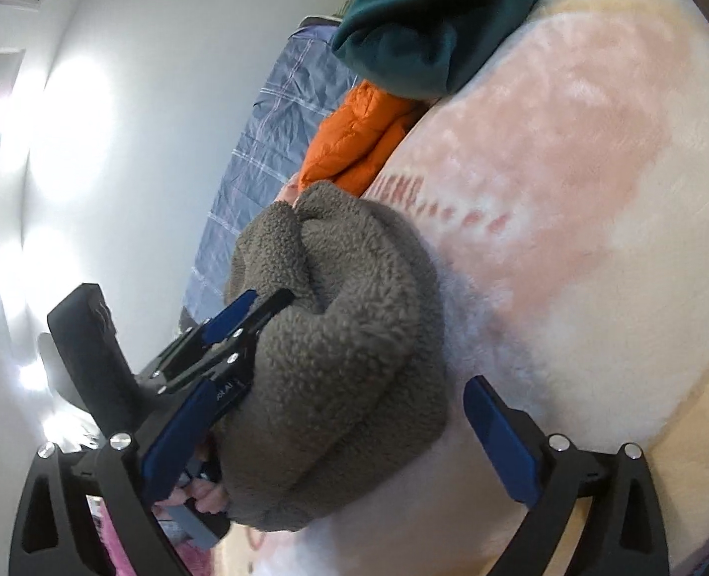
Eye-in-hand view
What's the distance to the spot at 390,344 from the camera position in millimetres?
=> 125
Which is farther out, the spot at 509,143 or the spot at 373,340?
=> spot at 509,143
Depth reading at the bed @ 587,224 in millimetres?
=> 95
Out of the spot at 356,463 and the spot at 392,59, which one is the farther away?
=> spot at 392,59
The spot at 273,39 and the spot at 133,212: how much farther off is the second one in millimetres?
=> 288
